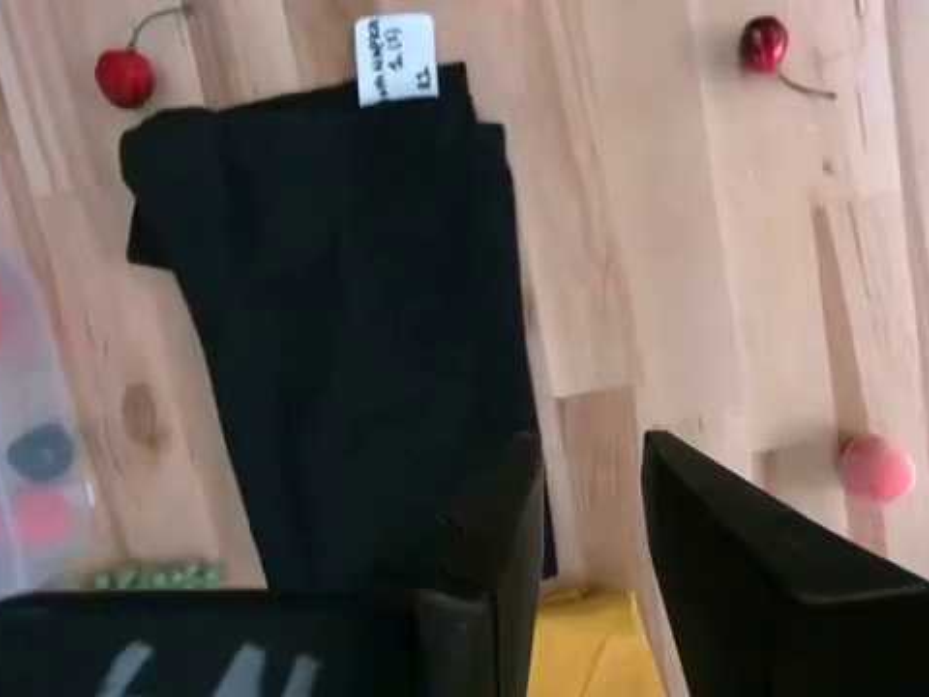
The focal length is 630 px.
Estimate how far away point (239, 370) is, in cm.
28.2
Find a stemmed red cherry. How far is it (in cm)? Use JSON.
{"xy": [763, 45], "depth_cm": 26.7}
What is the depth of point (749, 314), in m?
0.30
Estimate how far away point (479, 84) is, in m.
0.28
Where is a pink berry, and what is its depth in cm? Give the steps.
Location: (875, 467)
Endpoints: (860, 496), (893, 443)
Size in pixels = √((893 - 860)² + (496 - 443)²) = 62 px
Physical size ≈ 2.8 cm
Distance from the camera = focal length × physical size / size in pixels = 630 × 2.8 / 62 = 28.5 cm
